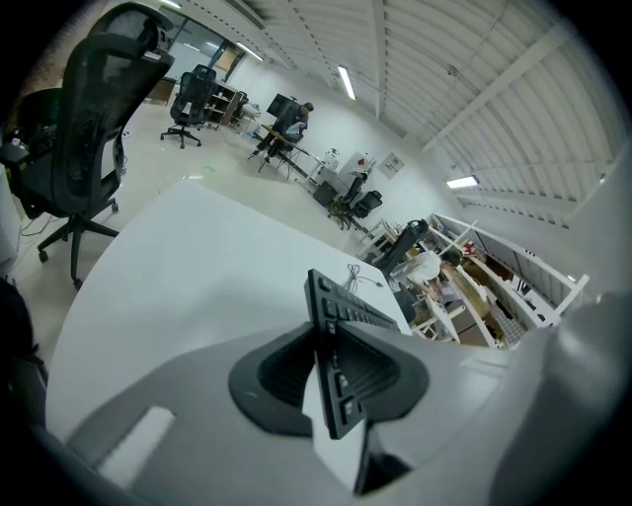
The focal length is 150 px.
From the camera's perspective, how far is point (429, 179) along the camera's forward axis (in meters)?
3.170

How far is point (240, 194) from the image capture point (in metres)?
1.705

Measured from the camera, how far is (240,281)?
23.0cm

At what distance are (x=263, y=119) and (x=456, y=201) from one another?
6.280 m

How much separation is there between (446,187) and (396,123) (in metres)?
2.126

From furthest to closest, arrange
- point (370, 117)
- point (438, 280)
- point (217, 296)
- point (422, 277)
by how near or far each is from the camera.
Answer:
1. point (370, 117)
2. point (438, 280)
3. point (422, 277)
4. point (217, 296)

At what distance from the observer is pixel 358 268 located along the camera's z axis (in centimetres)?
53.6

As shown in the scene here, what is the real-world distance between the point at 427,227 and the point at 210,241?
4.794 ft

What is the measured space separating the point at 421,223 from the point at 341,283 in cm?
124.1

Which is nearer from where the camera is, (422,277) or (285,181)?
(422,277)

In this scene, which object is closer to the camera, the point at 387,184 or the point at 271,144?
the point at 271,144

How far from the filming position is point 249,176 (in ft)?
7.030

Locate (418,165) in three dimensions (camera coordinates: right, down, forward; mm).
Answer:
(2523, -2141, 3140)

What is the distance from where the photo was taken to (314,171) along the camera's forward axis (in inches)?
127.41

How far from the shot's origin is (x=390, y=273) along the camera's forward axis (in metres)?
1.437

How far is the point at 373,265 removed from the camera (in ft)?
4.790

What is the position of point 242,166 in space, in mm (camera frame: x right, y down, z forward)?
(-1307, -1408, 2204)

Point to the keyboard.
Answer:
(341, 322)
